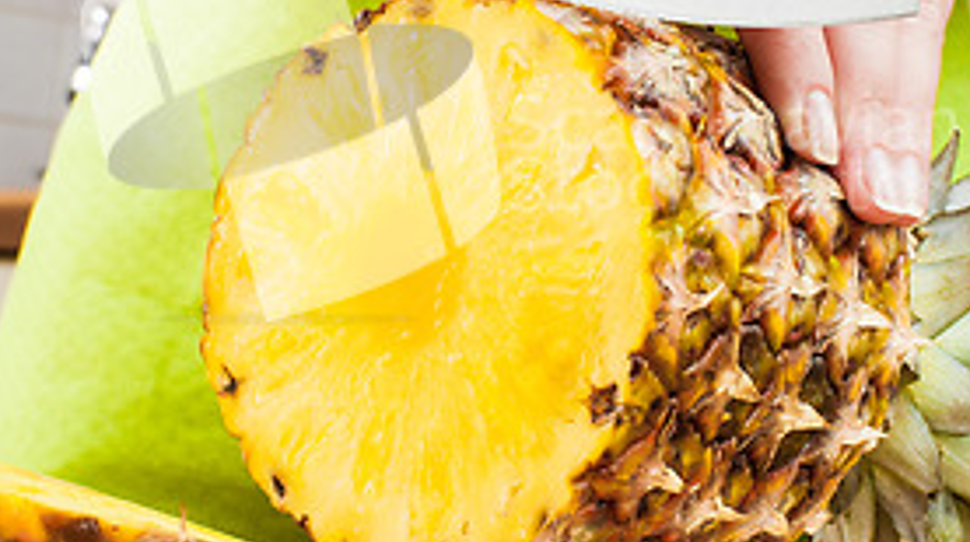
[request] Depth to the pineapple seen at (548, 316), please. (Unit: centimeters)
[reply] approximately 65.0 cm
